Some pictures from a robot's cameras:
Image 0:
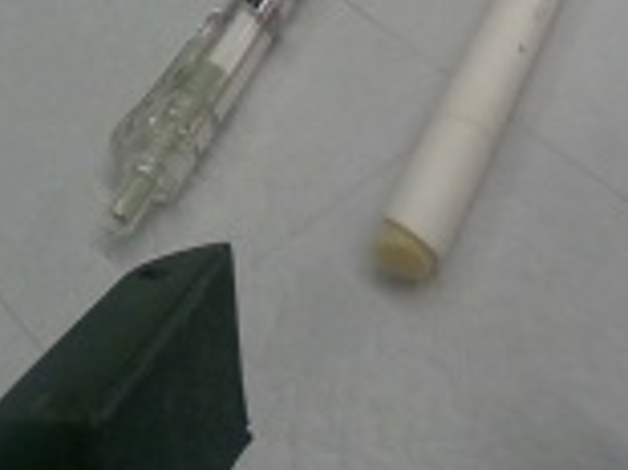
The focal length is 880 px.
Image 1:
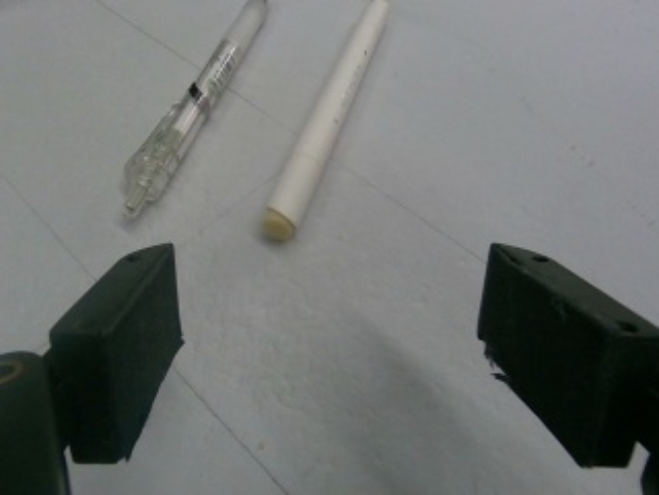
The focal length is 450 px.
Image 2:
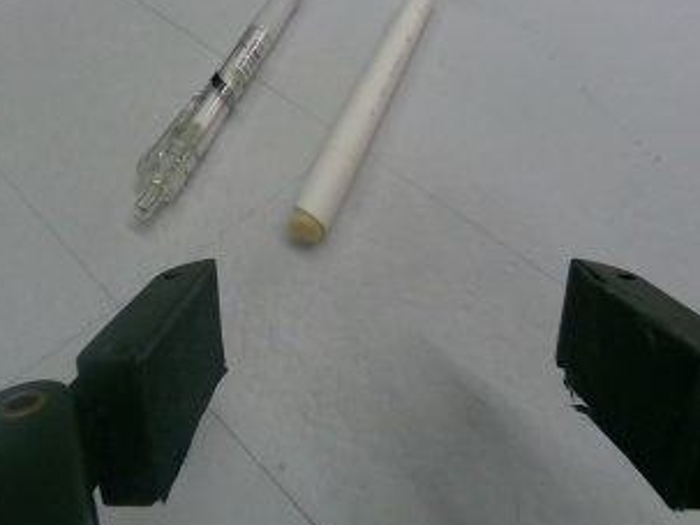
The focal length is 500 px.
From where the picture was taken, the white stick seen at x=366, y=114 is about seventeen centimetres away.
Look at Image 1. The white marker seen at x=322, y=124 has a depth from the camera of seventeen centimetres.
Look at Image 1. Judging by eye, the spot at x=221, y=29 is twenty-one centimetres from the camera.
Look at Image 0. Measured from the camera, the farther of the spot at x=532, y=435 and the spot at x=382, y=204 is the spot at x=382, y=204.
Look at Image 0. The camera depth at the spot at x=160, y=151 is sixteen centimetres.
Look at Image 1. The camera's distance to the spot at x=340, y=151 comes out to eighteen centimetres.
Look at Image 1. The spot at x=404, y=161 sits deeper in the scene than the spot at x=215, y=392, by six centimetres.
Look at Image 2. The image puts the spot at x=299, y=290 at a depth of fourteen centimetres.
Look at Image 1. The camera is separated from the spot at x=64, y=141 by sixteen centimetres.
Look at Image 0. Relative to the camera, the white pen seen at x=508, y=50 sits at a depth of seventeen centimetres.
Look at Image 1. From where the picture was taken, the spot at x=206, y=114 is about eighteen centimetres away.
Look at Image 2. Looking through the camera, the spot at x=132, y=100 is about nineteen centimetres away.
